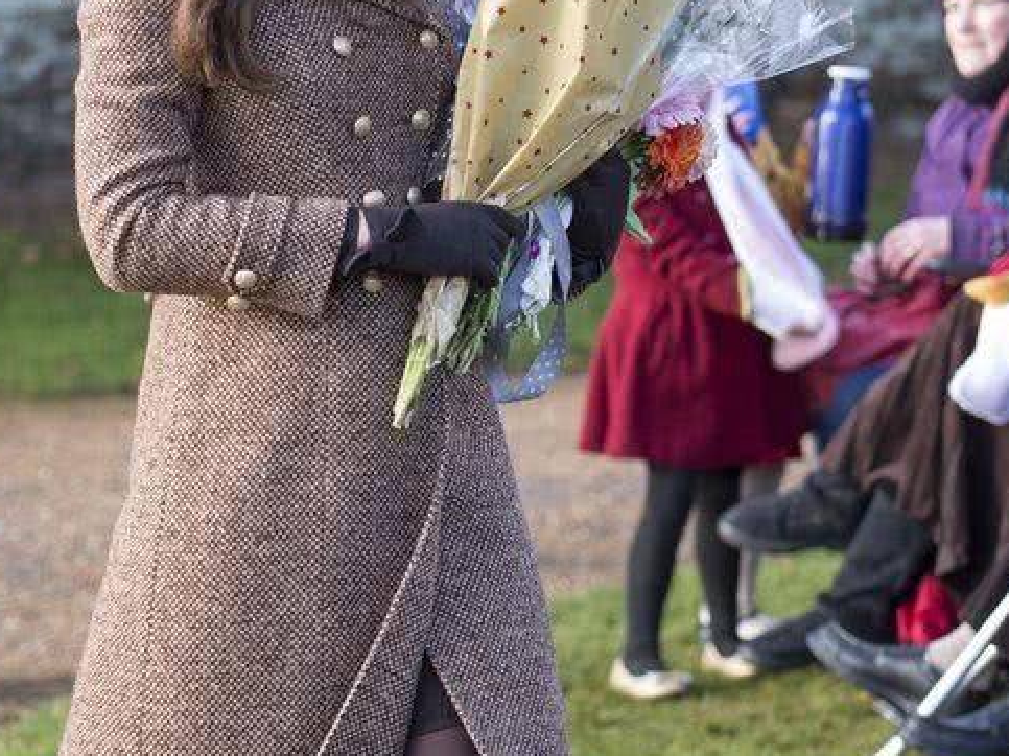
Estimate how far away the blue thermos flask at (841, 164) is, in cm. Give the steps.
Edge pixels: (846, 64), (836, 242)
Actual size ≈ 40.2 cm
Size in pixels = √((846 - 836)² + (242 - 64)²) = 178 px
Focal length ≈ 5930 px
Distance from the camera = focal length × actual size / size in pixels = 5930 × 40.2 / 178 = 1339.2 cm
